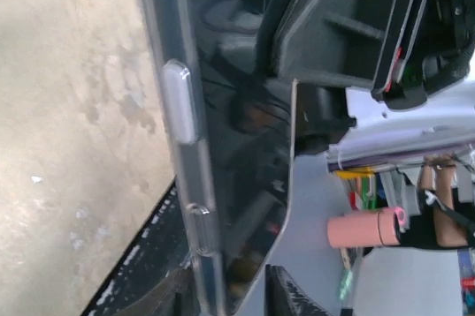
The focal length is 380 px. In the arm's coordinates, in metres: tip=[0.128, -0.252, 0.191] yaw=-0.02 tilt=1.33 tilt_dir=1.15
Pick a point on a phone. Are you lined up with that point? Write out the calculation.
Phone: at (227, 104)
Spot straight below the gripper: (230, 274)
Offset right in the picture ~ -0.043 m
Offset up in the picture ~ 0.043 m
Picture right, in the arm's axes = (cos(yaw), sin(yaw)) = (cos(-0.02), sin(-0.02)) = (1.000, -0.020)
Picture up, in the arm's axes = (-sin(yaw), cos(yaw)) = (0.020, 1.000)
Move = offset right * picture right + offset up * picture up = -0.043 * (1.000, -0.020) + 0.043 * (0.020, 1.000) = (-0.042, 0.044) m
New position = tip + move = (0.128, -0.252) + (-0.042, 0.044) = (0.086, -0.208) m
Length of the move = sqrt((-0.042)**2 + 0.044**2) = 0.061 m
Lined up (within 0.02 m)? 0.061 >= 0.02, so no
